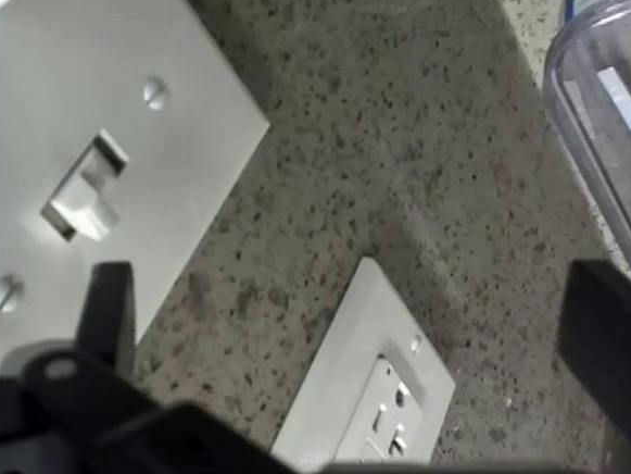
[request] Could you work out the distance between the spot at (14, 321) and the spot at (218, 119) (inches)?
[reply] 3.0
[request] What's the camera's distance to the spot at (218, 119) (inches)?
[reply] 7.9
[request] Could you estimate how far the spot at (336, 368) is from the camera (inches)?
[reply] 9.4
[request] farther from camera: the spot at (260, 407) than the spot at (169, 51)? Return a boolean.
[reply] True
